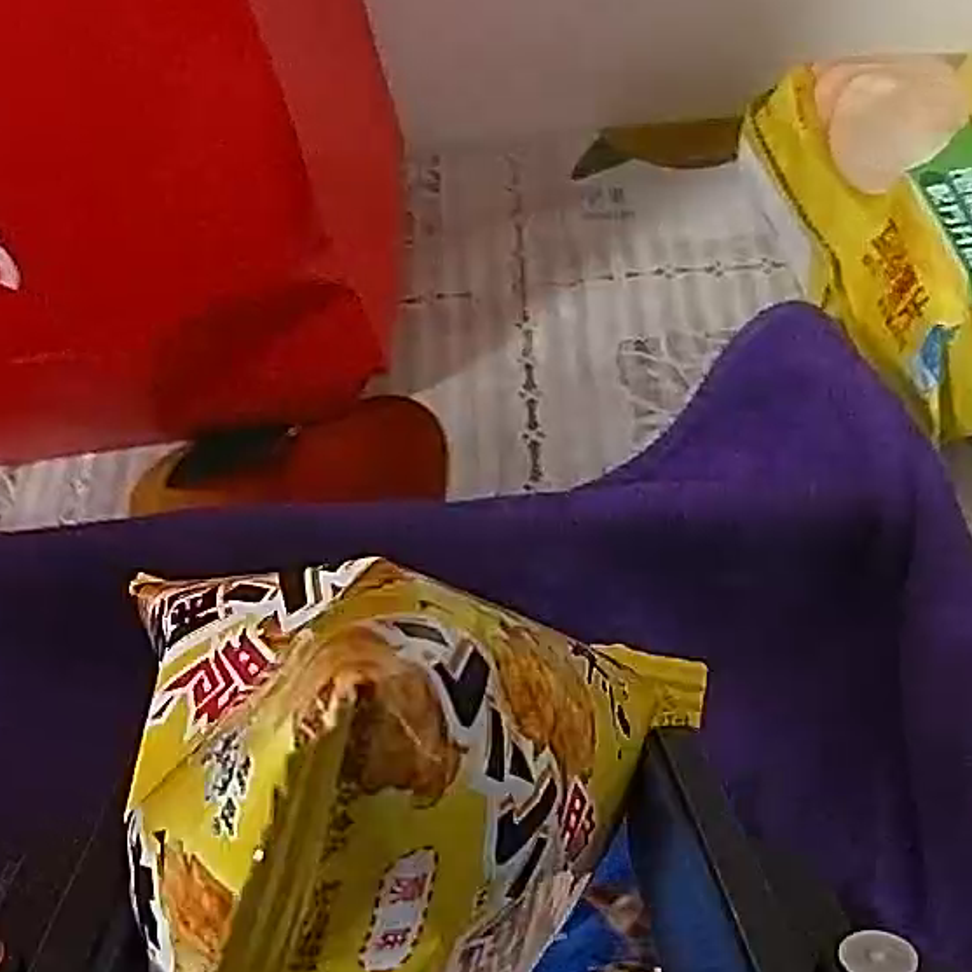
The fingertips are 8.4 cm off the tabletop.
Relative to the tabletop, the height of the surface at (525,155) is 0.0 cm.
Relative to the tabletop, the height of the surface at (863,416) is 4.6 cm.
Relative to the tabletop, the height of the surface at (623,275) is 0.0 cm.
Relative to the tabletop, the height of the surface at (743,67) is 1.8 cm.
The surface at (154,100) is 11.2 cm above the tabletop.
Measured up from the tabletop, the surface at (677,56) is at 2.4 cm.
